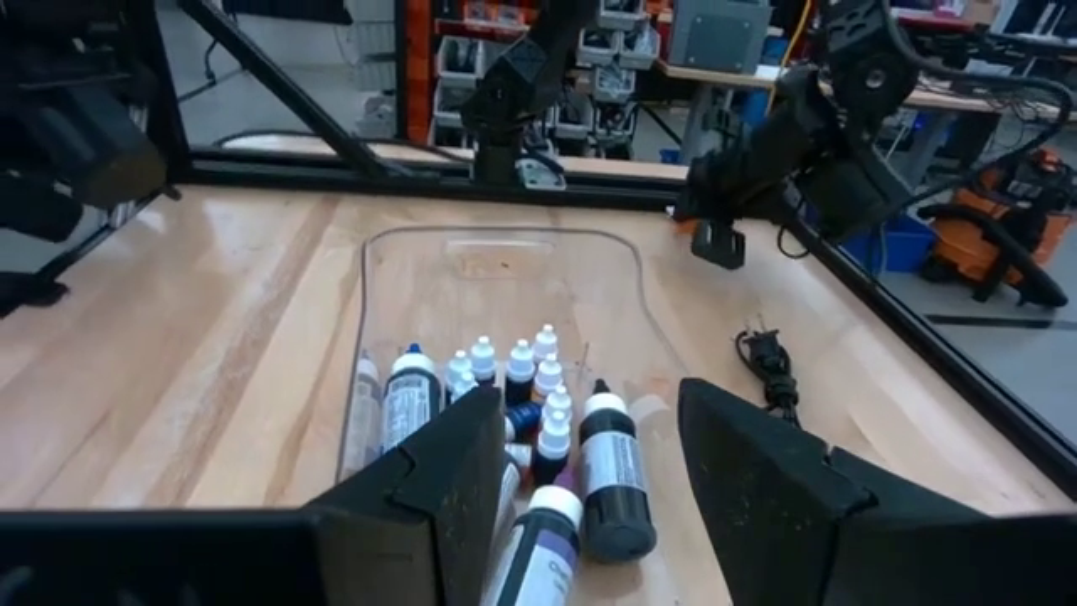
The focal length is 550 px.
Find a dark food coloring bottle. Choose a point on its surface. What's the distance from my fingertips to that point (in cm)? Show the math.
Where the fingertips would meet: at (593, 401), depth ≈ 10.9 cm
Dark food coloring bottle: at (618, 529), depth ≈ 25.2 cm
Forward = object depth − fingertip depth = 25.2 − 10.9 = 14.3 cm
Right of the fingertips ≈ 2.6 cm
Down from the fingertips ≈ 8.4 cm
Distance = √(forward² + right² + down²) = √(14.3² + 2.6² + 8.4²) = 16.8 cm
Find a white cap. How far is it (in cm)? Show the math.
Pixel: (551, 497)
Edges: (534, 494), (581, 513)
Size in pixels = √((581 − 534)² + (513 − 494)²) = 51 px
Real size ≈ 2.4 cm
Distance from the camera = focal length × real size / size in pixels = 550 × 2.4 / 51 = 25.9 cm
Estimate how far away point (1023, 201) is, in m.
2.228
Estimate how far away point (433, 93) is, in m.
2.305
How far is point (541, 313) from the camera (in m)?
0.454
